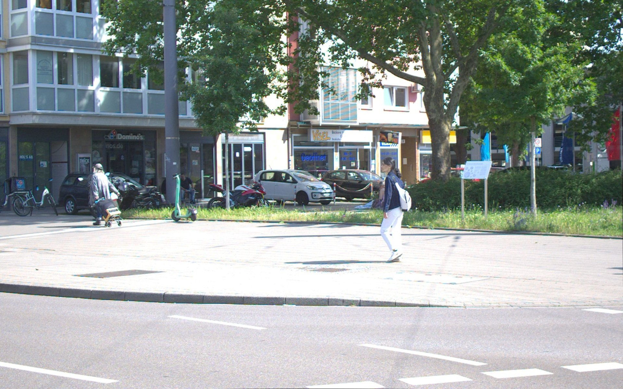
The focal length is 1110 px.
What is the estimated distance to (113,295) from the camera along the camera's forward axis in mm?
13553

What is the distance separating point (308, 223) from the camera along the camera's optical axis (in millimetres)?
25018

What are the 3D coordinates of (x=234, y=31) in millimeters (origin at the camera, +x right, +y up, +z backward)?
(-2025, 4283, -30064)

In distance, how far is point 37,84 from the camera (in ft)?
132

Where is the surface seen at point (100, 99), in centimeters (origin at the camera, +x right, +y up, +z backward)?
(-789, 340, -4187)

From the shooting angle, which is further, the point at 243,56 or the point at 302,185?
the point at 302,185

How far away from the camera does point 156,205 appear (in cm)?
3117

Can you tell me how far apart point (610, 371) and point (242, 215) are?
19.5 meters

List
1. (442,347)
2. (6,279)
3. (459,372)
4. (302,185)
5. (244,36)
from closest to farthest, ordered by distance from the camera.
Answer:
(459,372), (442,347), (6,279), (244,36), (302,185)

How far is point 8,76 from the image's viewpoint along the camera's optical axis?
40458 millimetres

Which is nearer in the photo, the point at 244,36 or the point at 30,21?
the point at 244,36

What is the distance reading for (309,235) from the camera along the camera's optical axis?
22243 mm

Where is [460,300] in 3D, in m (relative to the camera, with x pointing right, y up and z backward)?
(1.76, -1.27, -12.89)

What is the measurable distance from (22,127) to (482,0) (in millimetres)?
18296

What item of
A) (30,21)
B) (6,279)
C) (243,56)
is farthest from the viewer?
(30,21)

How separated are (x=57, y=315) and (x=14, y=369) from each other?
11.4ft

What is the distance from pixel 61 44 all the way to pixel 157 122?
539 cm

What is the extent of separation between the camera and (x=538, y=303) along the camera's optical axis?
12777 mm

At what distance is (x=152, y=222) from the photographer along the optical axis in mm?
26841

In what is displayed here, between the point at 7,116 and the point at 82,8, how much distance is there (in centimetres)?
481

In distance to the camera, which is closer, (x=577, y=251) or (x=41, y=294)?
(x=41, y=294)

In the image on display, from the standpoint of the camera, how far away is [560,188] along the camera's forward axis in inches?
1397

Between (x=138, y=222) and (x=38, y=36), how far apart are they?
15610 millimetres
